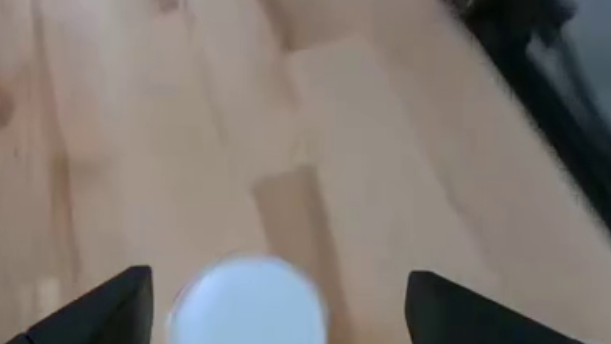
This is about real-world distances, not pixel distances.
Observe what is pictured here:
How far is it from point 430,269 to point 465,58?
0.388 ft

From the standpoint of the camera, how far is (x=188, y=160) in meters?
0.255

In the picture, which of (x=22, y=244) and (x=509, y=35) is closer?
(x=22, y=244)

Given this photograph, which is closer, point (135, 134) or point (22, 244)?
point (22, 244)

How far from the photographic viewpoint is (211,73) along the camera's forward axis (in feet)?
0.935

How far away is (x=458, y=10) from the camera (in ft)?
0.964

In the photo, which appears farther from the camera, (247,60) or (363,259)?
(247,60)

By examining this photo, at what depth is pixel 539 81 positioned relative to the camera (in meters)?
0.274

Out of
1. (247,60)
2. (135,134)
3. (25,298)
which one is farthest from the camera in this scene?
(247,60)

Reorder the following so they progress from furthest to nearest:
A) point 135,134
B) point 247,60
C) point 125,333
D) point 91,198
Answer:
1. point 247,60
2. point 135,134
3. point 91,198
4. point 125,333

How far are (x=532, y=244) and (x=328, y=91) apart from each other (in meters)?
0.117

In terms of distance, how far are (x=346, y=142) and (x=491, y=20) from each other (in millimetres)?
96

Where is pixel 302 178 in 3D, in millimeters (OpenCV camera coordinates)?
(-2, 3, 248)

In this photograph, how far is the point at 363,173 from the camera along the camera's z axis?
24.9cm

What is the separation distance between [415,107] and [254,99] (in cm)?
8.0

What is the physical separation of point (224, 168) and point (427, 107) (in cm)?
10.2

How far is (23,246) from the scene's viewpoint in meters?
0.230

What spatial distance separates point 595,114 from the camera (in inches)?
10.22

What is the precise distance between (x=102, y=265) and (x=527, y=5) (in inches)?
8.89

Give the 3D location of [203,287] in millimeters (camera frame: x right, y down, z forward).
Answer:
(-30, 34, 154)

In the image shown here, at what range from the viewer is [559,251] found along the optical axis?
22.8 centimetres

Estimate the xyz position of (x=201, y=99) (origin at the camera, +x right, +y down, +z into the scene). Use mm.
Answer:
(-54, -38, 276)

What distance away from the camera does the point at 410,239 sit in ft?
0.760
